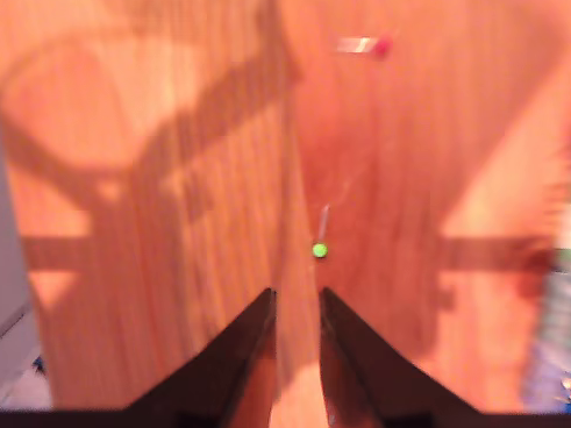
Depth to the spot at pixel column 223, row 362, please. [m] -> 0.094
Depth to the spot at pixel column 534, row 375, please. [m] -> 0.157
Depth to the spot at pixel column 101, row 300, please. [m] -> 0.162
Depth to the spot at pixel column 311, row 289, please. [m] -> 0.159
